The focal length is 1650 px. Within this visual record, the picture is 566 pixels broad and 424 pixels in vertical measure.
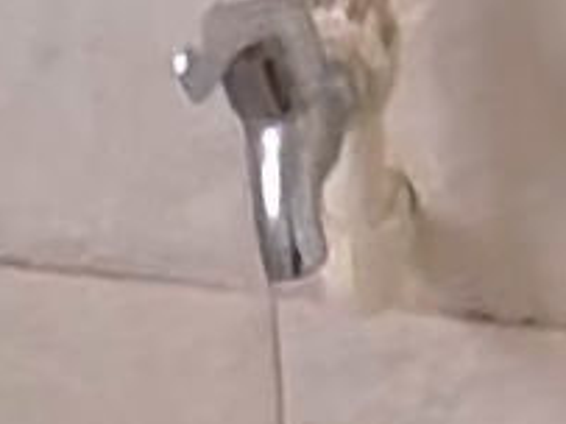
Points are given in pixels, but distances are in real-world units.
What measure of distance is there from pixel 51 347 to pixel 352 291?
0.191 meters

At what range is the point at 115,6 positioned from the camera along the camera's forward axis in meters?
0.577

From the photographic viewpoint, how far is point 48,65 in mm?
598

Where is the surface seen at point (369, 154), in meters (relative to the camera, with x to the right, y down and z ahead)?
(0.028, -0.018, 0.531)

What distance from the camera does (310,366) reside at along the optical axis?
26.10 inches

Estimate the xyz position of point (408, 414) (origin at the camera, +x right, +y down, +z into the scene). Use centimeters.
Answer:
(5.1, 8.1, 66.4)

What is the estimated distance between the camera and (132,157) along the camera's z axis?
24.29 inches

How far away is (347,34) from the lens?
0.470m

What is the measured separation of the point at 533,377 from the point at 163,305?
0.150 meters

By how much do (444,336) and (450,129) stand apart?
0.309 ft

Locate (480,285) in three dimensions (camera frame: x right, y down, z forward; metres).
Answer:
(0.074, 0.028, 0.616)

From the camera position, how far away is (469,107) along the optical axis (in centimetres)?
57.1

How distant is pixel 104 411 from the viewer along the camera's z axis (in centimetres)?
71.2

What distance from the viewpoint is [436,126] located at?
0.581 meters

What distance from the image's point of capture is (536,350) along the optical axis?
62.5 centimetres
